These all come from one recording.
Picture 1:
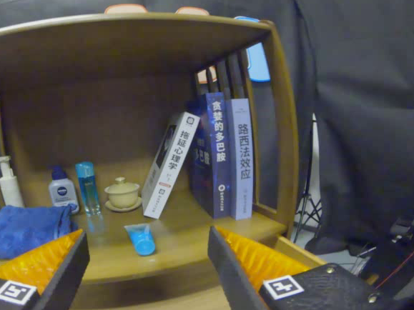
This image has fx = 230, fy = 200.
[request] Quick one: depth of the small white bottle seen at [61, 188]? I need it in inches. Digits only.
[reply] 17.4
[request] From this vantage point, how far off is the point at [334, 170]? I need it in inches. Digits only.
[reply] 42.0
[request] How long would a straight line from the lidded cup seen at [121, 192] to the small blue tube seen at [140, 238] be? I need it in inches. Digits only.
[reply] 6.9
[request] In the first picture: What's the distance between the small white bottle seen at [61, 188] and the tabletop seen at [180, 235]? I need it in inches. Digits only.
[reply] 11.5
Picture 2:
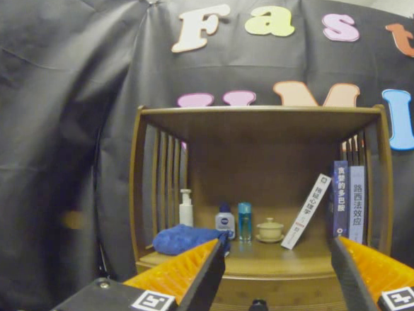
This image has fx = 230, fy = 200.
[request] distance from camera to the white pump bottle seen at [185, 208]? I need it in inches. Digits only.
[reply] 27.6
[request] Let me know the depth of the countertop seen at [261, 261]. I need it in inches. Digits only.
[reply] 18.7
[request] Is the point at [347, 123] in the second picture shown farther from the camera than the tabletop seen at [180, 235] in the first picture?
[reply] Yes
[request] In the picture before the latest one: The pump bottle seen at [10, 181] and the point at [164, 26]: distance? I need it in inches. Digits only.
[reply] 18.2
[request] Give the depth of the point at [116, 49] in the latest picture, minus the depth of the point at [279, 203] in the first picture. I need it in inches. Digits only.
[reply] 20.4
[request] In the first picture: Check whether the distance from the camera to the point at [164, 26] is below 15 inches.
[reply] Yes
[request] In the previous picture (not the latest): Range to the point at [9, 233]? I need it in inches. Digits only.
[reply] 9.6
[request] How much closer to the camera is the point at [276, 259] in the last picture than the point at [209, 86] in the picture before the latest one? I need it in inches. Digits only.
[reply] 3.1
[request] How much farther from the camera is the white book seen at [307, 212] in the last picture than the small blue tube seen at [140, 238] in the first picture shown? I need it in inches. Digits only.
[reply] 8.4
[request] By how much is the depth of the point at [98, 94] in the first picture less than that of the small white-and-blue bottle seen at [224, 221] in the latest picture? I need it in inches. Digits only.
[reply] 6.7
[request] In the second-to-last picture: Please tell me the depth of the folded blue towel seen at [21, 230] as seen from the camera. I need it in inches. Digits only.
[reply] 10.2
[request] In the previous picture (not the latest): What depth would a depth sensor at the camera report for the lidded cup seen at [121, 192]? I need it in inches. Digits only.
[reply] 18.4
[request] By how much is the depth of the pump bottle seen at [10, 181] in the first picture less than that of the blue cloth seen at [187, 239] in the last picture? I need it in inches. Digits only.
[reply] 6.0
